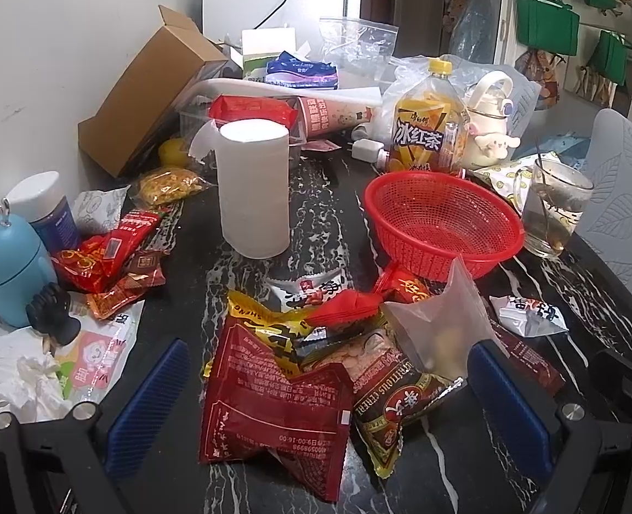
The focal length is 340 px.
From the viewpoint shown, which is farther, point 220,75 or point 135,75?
point 220,75

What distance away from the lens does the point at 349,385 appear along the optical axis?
196 mm

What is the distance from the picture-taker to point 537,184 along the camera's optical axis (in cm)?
33.0

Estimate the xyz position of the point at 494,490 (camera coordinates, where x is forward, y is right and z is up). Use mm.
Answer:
(162, 117, -159)

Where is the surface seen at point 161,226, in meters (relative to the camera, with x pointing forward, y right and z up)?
(0.389, -0.193, 0.037)

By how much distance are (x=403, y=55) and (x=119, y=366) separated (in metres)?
3.808

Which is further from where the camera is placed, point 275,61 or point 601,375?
point 275,61

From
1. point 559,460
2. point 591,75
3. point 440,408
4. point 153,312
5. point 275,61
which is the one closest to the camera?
point 559,460

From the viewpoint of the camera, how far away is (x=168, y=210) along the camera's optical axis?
0.419m

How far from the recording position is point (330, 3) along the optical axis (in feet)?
2.734

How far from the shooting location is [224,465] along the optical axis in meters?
0.182

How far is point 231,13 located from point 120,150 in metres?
0.698

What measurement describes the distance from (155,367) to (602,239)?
77.2 cm

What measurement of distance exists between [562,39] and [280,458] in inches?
90.53

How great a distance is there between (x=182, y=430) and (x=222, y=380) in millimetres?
58

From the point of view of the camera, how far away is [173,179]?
436 mm

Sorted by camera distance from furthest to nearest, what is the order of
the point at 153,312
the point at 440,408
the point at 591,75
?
the point at 591,75
the point at 153,312
the point at 440,408

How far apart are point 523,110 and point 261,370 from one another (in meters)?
0.701

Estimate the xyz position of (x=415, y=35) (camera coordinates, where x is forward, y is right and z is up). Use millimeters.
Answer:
(2800, 1007, 2262)

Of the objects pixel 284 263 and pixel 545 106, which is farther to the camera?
pixel 545 106

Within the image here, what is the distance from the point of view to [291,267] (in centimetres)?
33.9

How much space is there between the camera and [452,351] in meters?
0.215

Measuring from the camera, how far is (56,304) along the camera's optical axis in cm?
23.0
